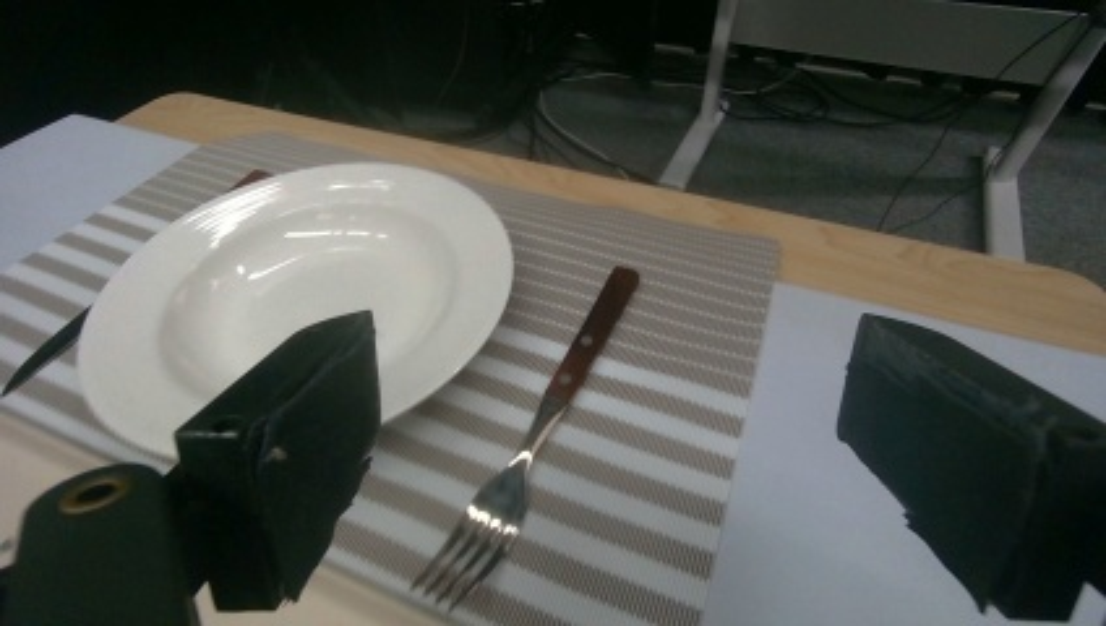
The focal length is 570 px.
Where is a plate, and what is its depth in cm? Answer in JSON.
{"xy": [335, 241], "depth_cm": 34.8}
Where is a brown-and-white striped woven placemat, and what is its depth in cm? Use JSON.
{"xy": [611, 556], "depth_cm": 22.6}
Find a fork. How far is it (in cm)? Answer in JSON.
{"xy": [478, 543], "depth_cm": 23.1}
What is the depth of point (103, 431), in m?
0.27
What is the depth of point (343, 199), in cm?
35.3
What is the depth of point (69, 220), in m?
0.39
